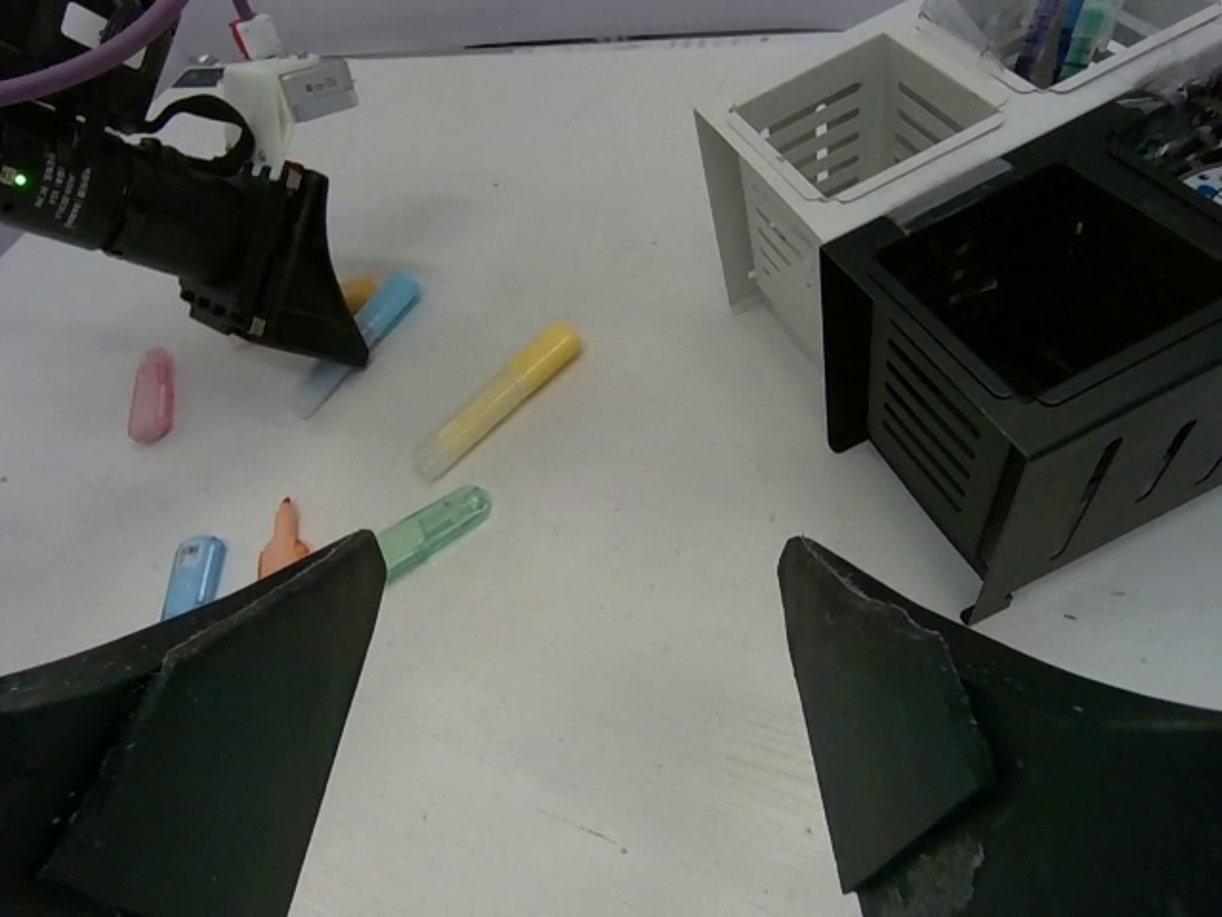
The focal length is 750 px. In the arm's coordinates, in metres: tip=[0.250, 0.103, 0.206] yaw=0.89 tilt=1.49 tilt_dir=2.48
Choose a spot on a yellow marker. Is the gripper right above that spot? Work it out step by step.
Yellow marker: at (558, 344)
Where the gripper would land: (722, 771)
Gap right in the picture ≈ -0.072 m
Gap up in the picture ≈ 0.231 m
Picture right, in the arm's axes = (cos(yaw), sin(yaw)) = (cos(0.89), sin(0.89)) = (0.629, 0.777)
Picture up, in the arm's axes = (-sin(yaw), cos(yaw)) = (-0.777, 0.629)
Move = gap right × picture right + gap up × picture up = -0.072 × (0.629, 0.777) + 0.231 × (-0.777, 0.629) = (-0.225, 0.089) m
New position = tip + move = (0.250, 0.103) + (-0.225, 0.089) = (0.025, 0.192) m
Length of the move = √((-0.225)² + 0.089²) = 0.242 m
Lined up (within 0.02 m)? 0.242 ≥ 0.02, so no
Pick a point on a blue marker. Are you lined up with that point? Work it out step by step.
Blue marker: at (201, 554)
Where the gripper would land: (722, 771)
Gap right in the picture ≈ -0.284 m
Gap up in the picture ≈ 0.127 m
Picture right, in the arm's axes = (cos(yaw), sin(yaw)) = (cos(0.89), sin(0.89)) = (0.629, 0.777)
Picture up, in the arm's axes = (-sin(yaw), cos(yaw)) = (-0.777, 0.629)
Move = gap right × picture right + gap up × picture up = -0.284 × (0.629, 0.777) + 0.127 × (-0.777, 0.629) = (-0.277, -0.141) m
New position = tip + move = (0.250, 0.103) + (-0.277, -0.141) = (-0.027, -0.038) m
Length of the move = √((-0.277)² + (-0.141)²) = 0.311 m
Lined up (within 0.02 m)? 0.311 ≥ 0.02, so no
